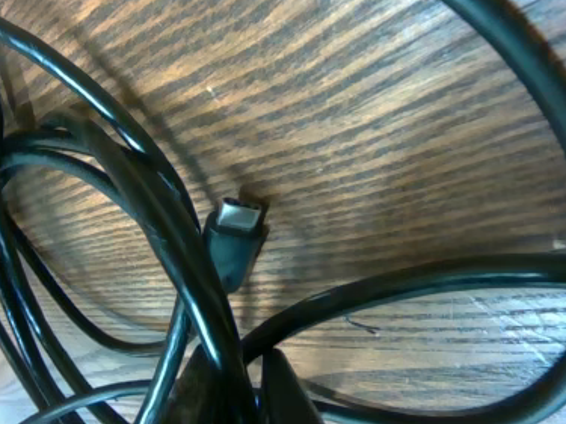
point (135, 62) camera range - 10.1 cm
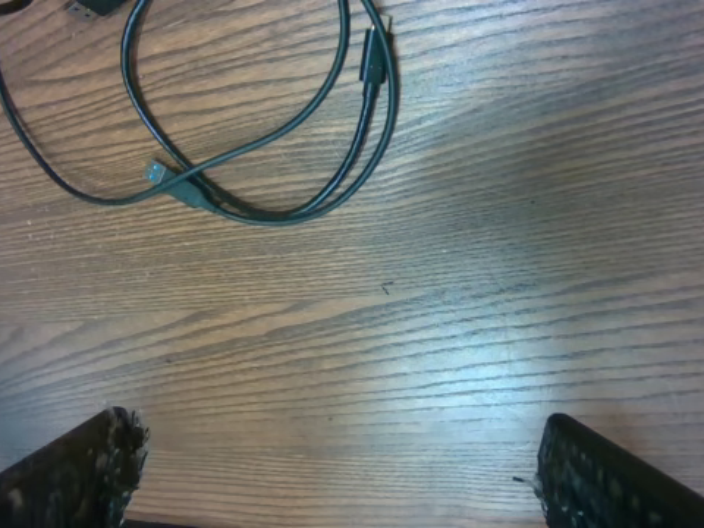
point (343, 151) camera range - 24.5 cm
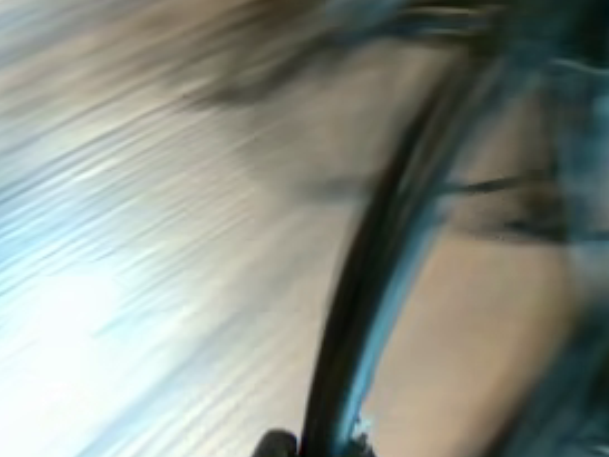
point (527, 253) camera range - 30.6 cm
